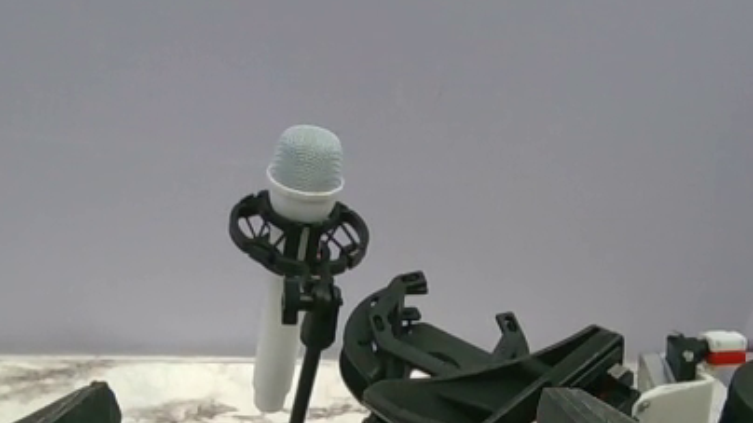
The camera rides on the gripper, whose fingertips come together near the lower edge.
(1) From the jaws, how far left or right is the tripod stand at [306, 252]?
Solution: The horizontal offset in the image from the tool tip to the tripod stand at [306, 252] is 3.1 cm to the left.
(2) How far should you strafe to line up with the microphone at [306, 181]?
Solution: To line the gripper up with the microphone at [306, 181], it needs to move 2.8 cm to the left.
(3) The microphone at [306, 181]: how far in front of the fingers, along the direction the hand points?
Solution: Ignoring sideways offset, the microphone at [306, 181] is ahead of the fingertips along the gripper's axis by 27.5 cm.
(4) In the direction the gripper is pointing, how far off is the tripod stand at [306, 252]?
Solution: In the pointing direction, the distance still to close between the jaws and the tripod stand at [306, 252] is 26.2 cm.
